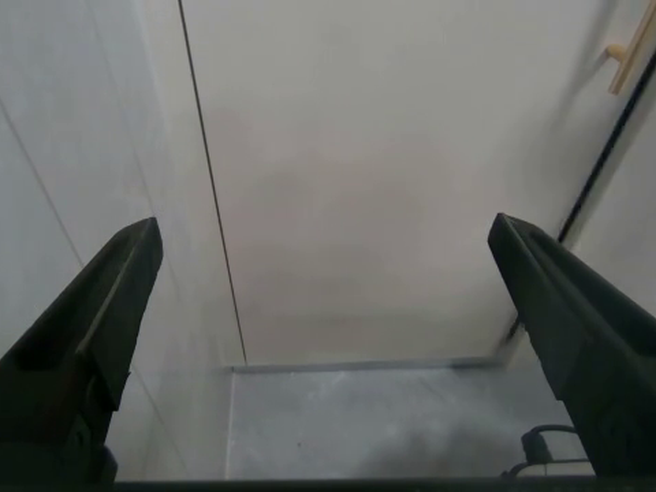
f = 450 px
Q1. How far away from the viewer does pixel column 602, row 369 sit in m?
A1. Estimated at 0.086 m.

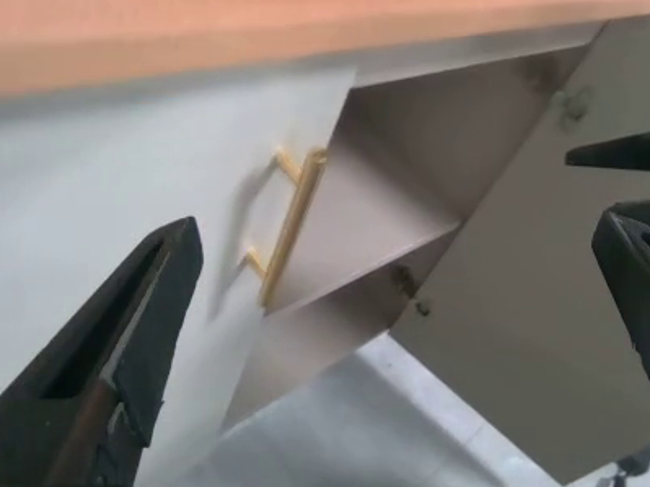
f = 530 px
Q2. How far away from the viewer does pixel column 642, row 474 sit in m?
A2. Estimated at 1.004 m.

